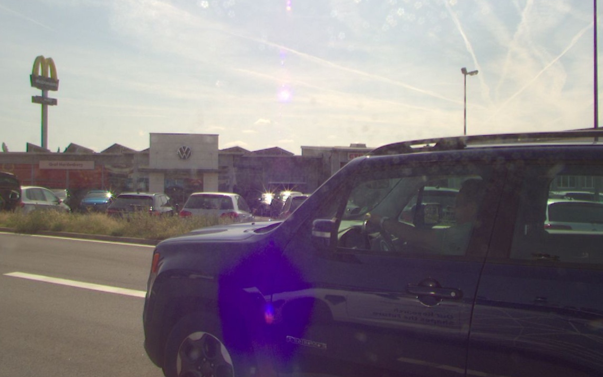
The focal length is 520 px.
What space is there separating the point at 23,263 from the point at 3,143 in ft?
108

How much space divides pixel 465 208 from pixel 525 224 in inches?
16.6

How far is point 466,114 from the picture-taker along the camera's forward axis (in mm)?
38562

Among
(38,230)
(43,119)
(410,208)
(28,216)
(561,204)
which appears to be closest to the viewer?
(561,204)

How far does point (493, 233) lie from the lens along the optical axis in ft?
7.89

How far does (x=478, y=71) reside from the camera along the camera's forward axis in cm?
3849

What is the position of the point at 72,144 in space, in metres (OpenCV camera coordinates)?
(-16.43, -3.05, 36.33)

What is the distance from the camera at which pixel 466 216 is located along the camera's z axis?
9.21 ft

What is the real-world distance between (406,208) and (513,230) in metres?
1.62

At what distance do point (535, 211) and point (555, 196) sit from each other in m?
0.14

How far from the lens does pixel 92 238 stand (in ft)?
39.9

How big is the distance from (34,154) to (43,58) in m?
19.5

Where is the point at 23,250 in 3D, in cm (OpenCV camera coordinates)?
(-557, 119, 1016)

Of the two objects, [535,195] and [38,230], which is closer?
[535,195]

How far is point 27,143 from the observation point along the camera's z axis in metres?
35.2

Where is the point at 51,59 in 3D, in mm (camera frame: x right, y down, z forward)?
(-25015, -12425, 50246)

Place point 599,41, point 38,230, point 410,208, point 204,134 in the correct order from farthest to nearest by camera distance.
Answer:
point 204,134 > point 599,41 > point 38,230 > point 410,208

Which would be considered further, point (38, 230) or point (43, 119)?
point (43, 119)

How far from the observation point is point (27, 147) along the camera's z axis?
127 feet

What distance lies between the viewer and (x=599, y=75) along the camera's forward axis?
1774 cm

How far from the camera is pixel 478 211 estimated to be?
278cm

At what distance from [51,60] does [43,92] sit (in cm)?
322
